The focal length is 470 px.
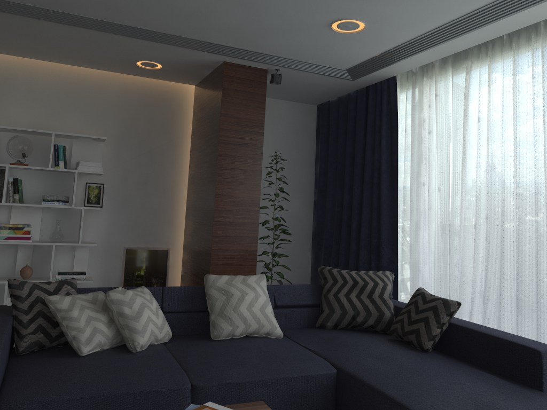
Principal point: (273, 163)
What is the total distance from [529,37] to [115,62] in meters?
3.68

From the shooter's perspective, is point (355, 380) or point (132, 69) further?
point (132, 69)

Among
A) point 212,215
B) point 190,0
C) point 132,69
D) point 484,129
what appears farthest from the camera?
point 132,69

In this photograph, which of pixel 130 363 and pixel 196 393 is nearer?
pixel 196 393

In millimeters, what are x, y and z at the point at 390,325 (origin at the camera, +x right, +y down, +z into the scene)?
(844, 1170, 3395)

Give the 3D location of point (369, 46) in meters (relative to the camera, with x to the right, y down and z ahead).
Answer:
(0.79, -0.96, 3.91)

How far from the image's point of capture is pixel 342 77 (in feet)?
15.6

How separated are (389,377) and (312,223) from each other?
3.48 meters

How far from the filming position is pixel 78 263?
191 inches

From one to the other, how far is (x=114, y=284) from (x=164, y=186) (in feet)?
3.83

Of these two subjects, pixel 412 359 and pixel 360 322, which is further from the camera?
pixel 360 322

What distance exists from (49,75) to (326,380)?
4.09m

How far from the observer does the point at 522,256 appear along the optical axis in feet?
10.9

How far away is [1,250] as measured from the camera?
4.61 m

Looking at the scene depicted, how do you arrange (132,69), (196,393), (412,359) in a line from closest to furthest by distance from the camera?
(196,393), (412,359), (132,69)

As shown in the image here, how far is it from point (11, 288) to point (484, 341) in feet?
8.95

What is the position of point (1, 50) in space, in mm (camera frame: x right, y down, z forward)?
(-2603, -1079, 4522)

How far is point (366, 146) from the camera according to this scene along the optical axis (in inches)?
196

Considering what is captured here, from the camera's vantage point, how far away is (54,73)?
194 inches

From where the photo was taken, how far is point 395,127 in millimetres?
4645

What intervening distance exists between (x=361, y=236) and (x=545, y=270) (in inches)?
76.5

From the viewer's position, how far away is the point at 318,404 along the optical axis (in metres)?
2.53

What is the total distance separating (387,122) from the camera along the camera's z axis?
188 inches
